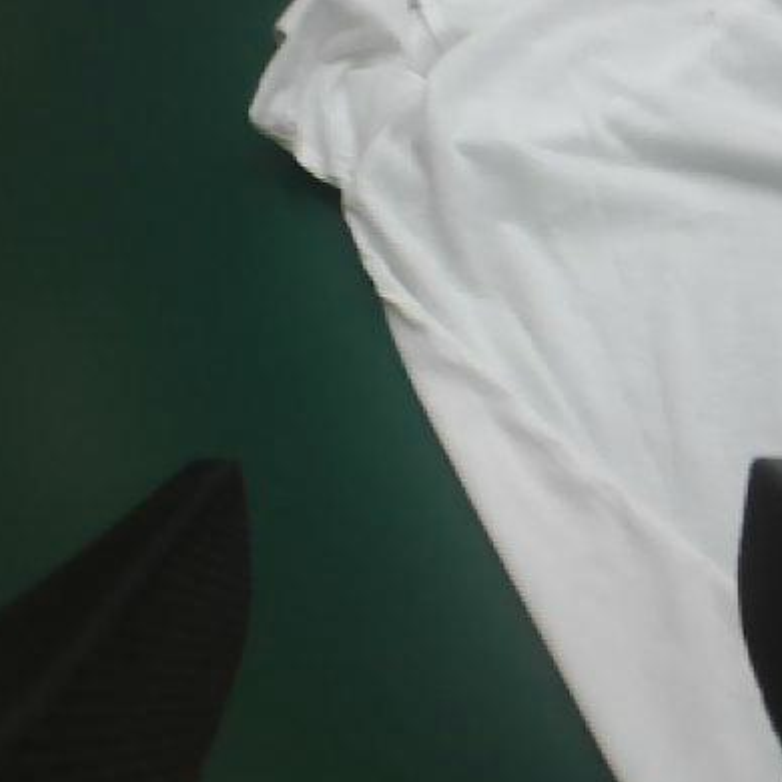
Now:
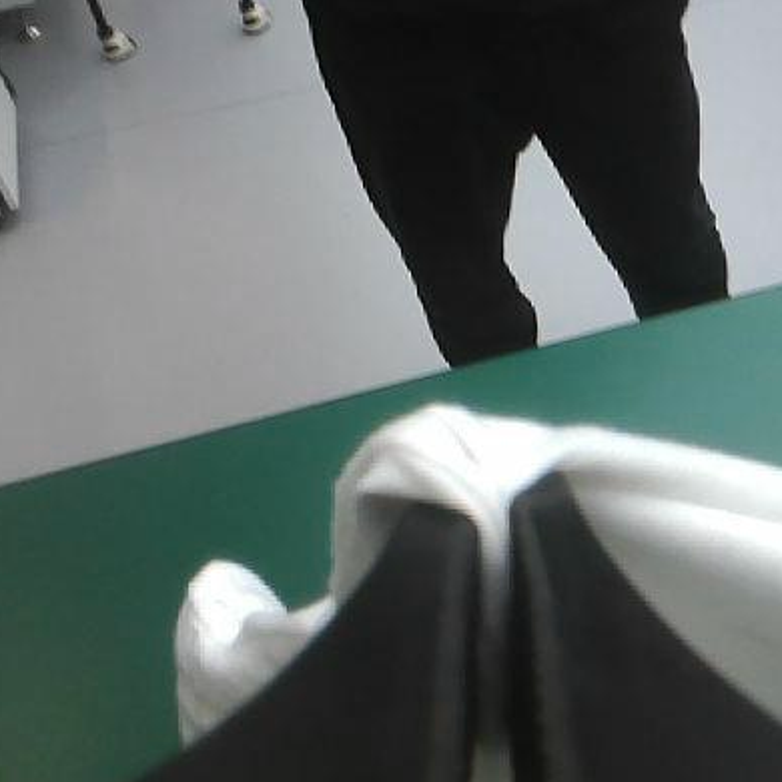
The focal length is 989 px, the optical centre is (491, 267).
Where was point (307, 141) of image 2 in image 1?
out of view
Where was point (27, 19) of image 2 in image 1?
out of view
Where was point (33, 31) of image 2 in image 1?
out of view
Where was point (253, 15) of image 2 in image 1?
out of view
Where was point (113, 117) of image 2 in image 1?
out of view
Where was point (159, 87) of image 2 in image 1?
out of view
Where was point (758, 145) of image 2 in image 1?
out of view
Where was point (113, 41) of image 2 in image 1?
out of view
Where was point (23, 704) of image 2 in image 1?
out of view
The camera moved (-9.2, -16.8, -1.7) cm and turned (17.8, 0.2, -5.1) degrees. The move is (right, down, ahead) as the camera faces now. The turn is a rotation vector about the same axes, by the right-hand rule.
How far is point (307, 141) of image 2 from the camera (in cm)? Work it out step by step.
Same point in image 1: out of view, so can't triangulate
Depth by eye ≈ 236.2 cm
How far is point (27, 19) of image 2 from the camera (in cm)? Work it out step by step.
Same point in image 1: out of view, so can't triangulate
Depth by eye ≈ 285.4 cm
